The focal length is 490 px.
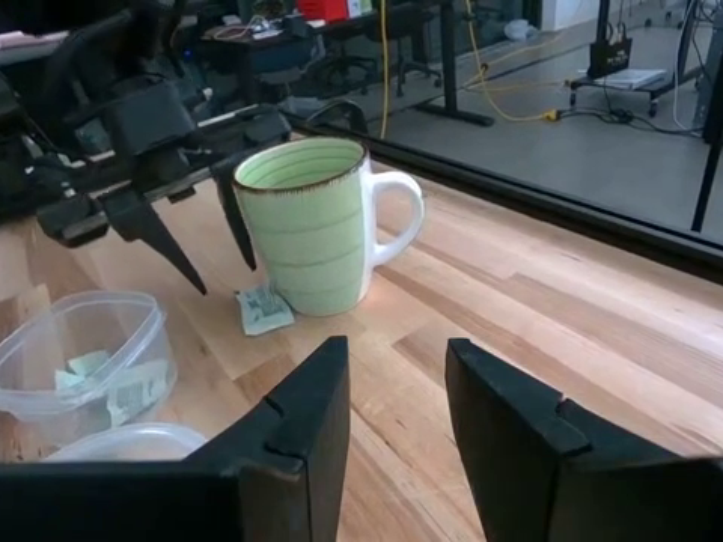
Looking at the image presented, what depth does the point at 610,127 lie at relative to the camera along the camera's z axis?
3.07 metres

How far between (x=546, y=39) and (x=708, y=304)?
538.6 cm

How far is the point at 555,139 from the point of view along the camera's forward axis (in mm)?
3044

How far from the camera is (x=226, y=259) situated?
0.43 metres

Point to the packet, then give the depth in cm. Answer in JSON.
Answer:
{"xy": [262, 307], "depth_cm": 35.2}

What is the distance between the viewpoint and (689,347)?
0.27m

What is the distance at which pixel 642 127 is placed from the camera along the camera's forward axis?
2.99 m

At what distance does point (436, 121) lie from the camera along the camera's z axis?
3.65 m

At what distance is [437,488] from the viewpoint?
220mm

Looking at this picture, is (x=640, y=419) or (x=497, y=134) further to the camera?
(x=497, y=134)

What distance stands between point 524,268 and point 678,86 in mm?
3765

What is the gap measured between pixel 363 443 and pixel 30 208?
57.0 centimetres

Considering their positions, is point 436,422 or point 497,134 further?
point 497,134

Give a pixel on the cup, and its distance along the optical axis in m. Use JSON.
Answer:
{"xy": [312, 219], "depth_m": 0.285}

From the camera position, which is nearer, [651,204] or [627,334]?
[627,334]

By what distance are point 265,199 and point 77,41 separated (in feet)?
0.47

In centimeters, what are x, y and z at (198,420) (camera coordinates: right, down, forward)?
(-9.3, 8.5, 27.6)

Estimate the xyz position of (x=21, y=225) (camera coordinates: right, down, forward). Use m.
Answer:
(-0.403, -0.054, 0.570)

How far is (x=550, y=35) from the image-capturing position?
4959 millimetres
